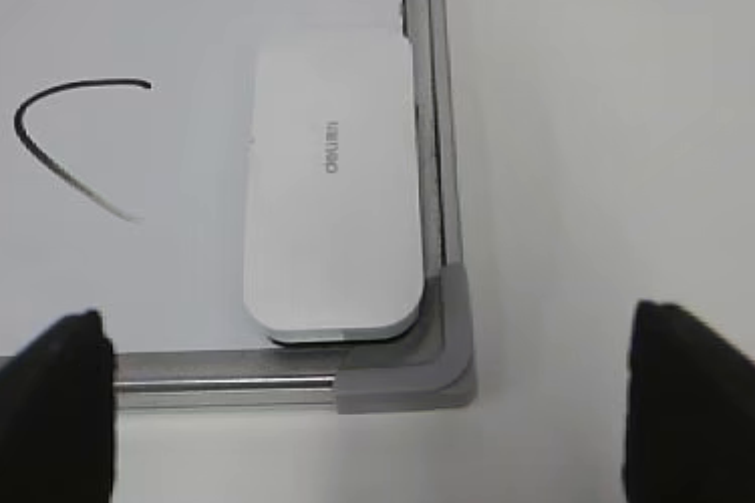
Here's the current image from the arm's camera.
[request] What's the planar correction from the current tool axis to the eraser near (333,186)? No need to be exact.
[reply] left 1cm; down 9cm
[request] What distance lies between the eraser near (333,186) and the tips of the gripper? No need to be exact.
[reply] 25cm
